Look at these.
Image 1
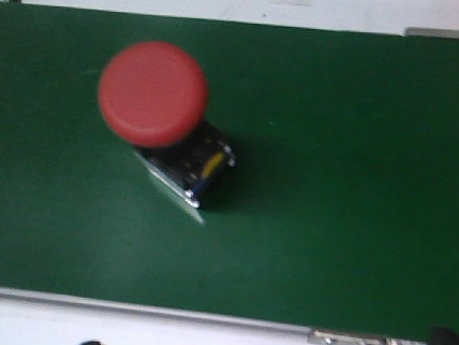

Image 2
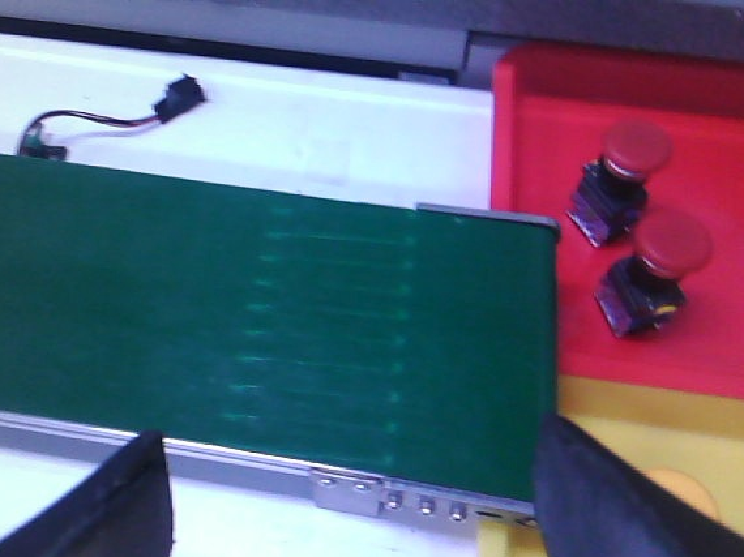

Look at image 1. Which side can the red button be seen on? left
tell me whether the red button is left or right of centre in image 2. right
